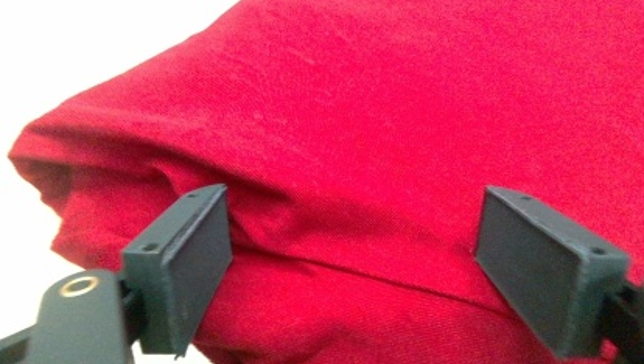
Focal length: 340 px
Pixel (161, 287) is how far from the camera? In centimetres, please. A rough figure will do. That's 6 cm.
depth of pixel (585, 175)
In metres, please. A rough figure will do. 0.12 m from the camera.
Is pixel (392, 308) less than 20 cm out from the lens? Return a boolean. True
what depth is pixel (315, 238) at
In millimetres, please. 99 mm, roughly.
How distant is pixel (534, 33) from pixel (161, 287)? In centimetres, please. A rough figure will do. 21 cm or so.
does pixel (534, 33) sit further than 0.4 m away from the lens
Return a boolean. False
